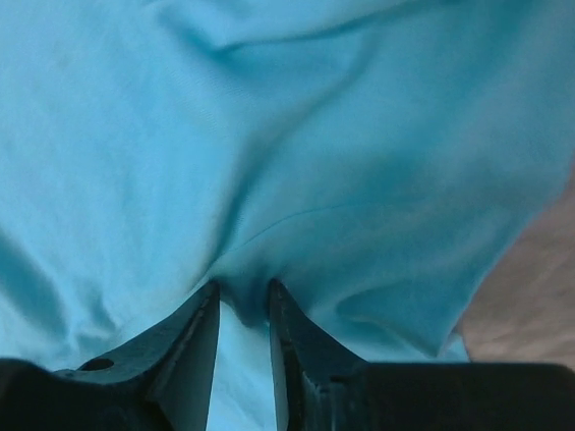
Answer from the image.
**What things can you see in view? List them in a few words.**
Blue fabric, black gripper fingers, brownish surface

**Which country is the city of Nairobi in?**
Nairobi is in Kenya.

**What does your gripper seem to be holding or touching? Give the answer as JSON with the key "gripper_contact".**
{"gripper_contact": "light blue fabric"}

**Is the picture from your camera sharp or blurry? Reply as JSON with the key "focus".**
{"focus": "blurry"}

